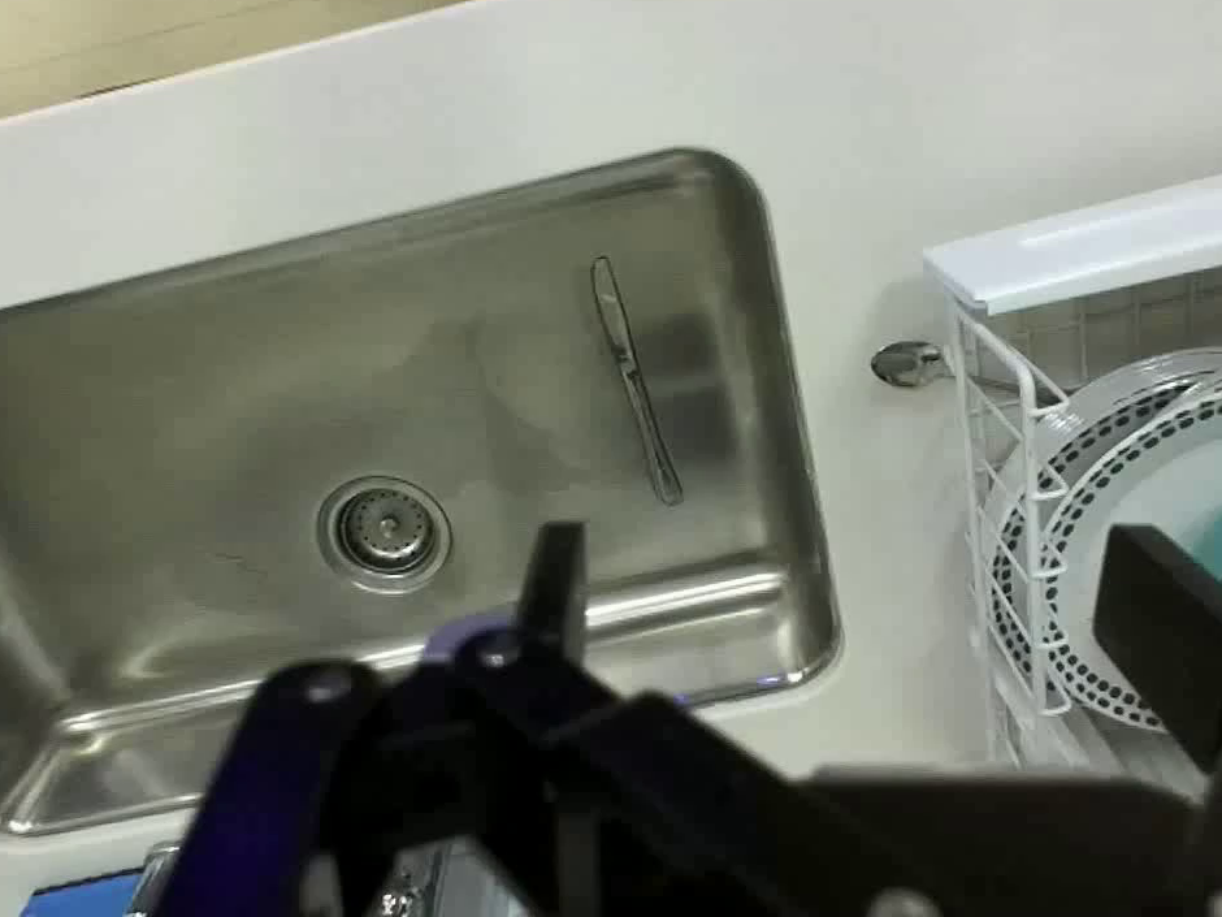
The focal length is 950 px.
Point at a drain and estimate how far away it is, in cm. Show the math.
Location: (384, 528)
Opposite edges: (320, 534), (449, 534)
Size in the image = 449 - 320 = 129 px
Real size: about 11.2 cm
Distance = focal length * real size / size in the image = 950 * 11.2 / 129 = 82.5 cm
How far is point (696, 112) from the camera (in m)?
0.554
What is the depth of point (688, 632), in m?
0.825
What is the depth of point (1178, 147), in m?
0.570
